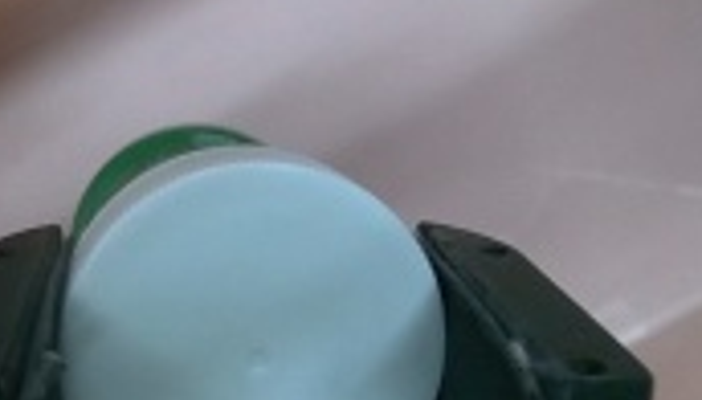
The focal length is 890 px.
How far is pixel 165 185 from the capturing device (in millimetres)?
88

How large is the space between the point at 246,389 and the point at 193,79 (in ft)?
0.38

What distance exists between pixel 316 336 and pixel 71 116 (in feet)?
0.37

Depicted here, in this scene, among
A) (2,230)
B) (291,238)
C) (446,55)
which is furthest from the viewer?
(446,55)

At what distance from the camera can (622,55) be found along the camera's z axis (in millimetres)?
228

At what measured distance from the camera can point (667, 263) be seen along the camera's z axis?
242 millimetres

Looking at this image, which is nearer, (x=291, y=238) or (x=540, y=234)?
(x=291, y=238)

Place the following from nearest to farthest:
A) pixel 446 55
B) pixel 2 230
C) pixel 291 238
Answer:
pixel 291 238 < pixel 2 230 < pixel 446 55

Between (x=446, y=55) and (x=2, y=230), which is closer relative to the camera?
(x=2, y=230)

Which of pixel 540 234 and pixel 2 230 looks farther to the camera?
pixel 540 234

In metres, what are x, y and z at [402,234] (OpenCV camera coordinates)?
(0.005, 0.004, 0.095)

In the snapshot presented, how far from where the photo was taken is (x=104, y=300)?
87mm

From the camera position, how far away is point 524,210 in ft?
0.74

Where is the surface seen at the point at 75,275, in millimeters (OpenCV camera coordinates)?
(-28, 8, 87)

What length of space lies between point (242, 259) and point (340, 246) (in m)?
0.01

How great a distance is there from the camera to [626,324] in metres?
0.24

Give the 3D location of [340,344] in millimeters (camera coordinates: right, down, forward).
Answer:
(-1, 15, 94)

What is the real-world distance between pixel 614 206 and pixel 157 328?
6.58 inches

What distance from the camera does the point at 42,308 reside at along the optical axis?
0.279ft

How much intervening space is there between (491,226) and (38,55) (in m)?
0.11

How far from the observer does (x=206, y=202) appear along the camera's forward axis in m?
0.09

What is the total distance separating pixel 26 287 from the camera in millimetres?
85
